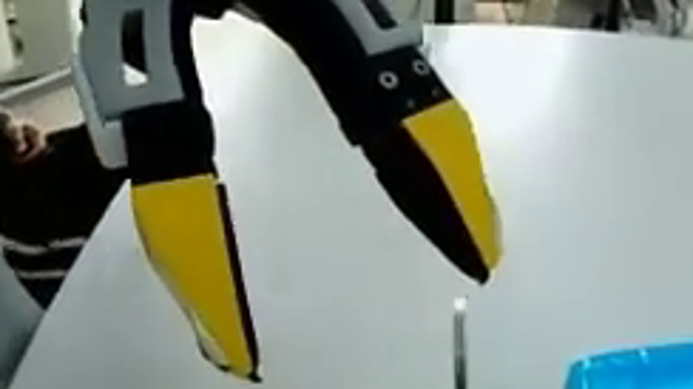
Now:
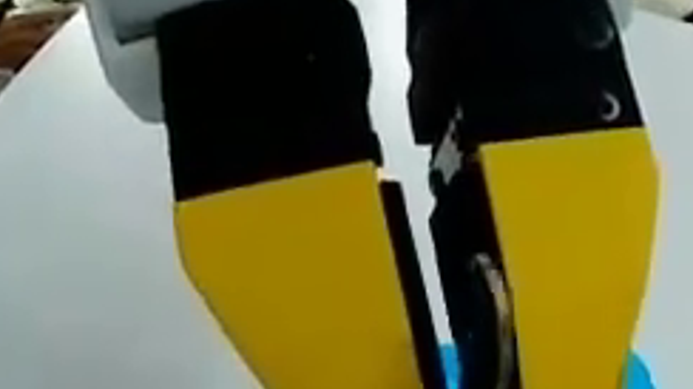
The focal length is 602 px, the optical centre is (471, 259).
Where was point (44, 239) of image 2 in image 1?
hidden
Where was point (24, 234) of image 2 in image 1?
hidden
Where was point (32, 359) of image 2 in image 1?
out of view
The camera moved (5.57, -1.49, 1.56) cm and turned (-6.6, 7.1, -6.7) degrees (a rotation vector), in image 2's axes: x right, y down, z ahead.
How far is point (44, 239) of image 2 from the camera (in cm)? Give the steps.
Same point in image 1: hidden, so can't triangulate
Depth by eye ~ 24.4 cm
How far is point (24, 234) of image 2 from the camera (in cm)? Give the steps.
Same point in image 1: hidden, so can't triangulate
Depth by eye ~ 24.3 cm
